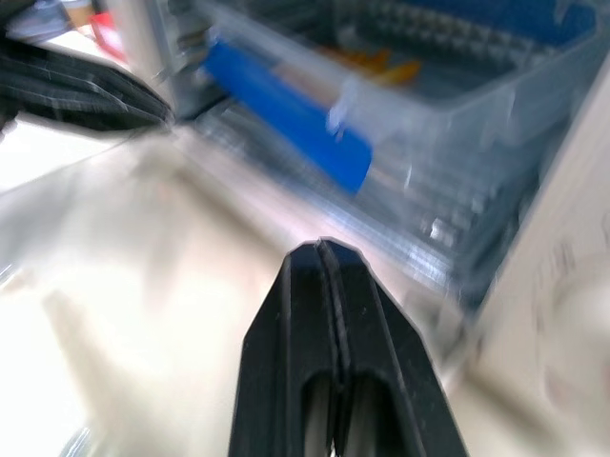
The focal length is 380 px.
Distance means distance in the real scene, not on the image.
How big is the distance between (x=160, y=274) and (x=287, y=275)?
0.529 feet

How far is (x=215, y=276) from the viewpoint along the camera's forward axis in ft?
0.69

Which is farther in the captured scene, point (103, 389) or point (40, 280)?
point (40, 280)

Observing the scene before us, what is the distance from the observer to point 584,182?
0.09m

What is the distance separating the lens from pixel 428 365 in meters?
0.06

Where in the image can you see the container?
[400, 95]

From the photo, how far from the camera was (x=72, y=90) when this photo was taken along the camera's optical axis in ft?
0.49

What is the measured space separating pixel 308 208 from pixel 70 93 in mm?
124

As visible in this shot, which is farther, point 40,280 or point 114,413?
point 40,280

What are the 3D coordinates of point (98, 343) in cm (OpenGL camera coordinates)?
(-9.7, -5.8, -18.4)

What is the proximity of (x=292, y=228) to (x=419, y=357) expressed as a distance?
16.9cm

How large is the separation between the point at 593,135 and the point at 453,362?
10.7 cm

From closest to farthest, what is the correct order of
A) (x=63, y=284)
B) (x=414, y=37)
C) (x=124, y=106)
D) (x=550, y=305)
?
(x=550, y=305)
(x=124, y=106)
(x=63, y=284)
(x=414, y=37)

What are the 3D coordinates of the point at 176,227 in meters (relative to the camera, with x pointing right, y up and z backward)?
(-0.077, -0.001, -0.244)

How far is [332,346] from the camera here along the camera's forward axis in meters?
0.06

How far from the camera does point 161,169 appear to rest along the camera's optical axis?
0.29 meters

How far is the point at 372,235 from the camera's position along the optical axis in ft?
0.64

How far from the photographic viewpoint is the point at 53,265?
22.6 centimetres
